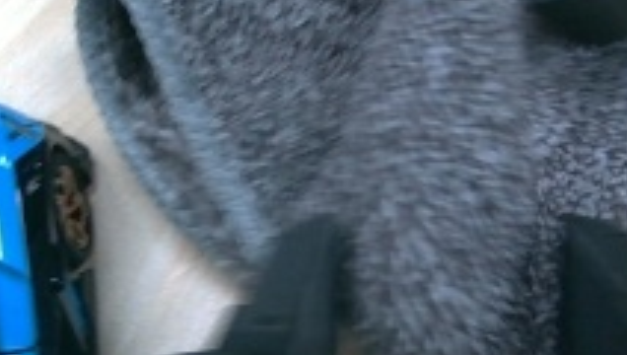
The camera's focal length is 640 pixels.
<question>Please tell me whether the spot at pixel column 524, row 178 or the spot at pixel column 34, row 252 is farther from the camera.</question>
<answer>That's the spot at pixel column 34, row 252.</answer>
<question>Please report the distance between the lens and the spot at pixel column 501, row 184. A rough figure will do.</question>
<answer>I'd say 9 centimeters.</answer>
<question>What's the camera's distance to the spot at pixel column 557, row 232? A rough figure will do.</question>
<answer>Close to 9 centimeters.</answer>
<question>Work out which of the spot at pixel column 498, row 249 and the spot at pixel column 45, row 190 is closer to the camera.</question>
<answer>The spot at pixel column 498, row 249 is closest.</answer>
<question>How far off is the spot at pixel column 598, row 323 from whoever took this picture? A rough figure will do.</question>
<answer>Looks like 7 centimeters.</answer>
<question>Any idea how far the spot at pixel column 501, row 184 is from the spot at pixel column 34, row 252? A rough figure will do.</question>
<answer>About 8 centimeters apart.</answer>
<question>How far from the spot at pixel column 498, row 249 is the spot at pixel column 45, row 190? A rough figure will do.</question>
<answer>Somewhere around 8 centimeters.</answer>
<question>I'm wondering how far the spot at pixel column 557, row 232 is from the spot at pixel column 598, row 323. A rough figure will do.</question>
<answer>That's roughly 2 centimeters.</answer>
